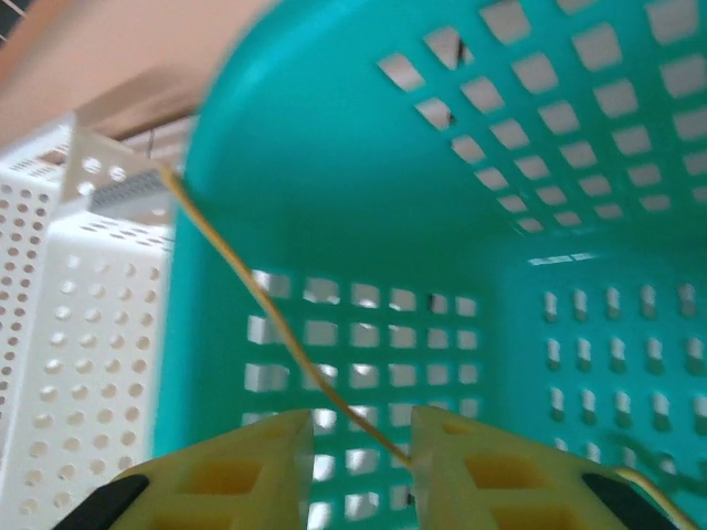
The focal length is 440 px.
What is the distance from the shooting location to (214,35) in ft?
0.787

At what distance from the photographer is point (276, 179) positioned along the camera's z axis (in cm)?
10.0

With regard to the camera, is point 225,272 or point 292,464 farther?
point 225,272

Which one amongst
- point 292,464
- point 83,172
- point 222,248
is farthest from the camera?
point 83,172

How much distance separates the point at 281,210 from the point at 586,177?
7.8cm

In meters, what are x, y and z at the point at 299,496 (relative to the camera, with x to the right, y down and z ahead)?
(-0.009, 0.040, 0.076)

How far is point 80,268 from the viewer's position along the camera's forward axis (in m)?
0.243

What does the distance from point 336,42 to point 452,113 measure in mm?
30

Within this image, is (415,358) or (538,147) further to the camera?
(415,358)

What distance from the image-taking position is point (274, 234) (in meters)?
0.103

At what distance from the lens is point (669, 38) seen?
7.3cm

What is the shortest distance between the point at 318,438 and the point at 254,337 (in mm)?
30

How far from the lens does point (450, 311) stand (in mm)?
139

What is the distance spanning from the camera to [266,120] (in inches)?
3.58

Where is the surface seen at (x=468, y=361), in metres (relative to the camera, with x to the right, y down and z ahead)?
(0.037, 0.030, 0.141)

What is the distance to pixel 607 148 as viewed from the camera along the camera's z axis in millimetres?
101

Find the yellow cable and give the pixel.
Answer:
(260,289)

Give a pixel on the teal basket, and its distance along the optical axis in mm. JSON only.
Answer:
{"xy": [365, 188], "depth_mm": 111}

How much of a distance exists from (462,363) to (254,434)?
8.2cm
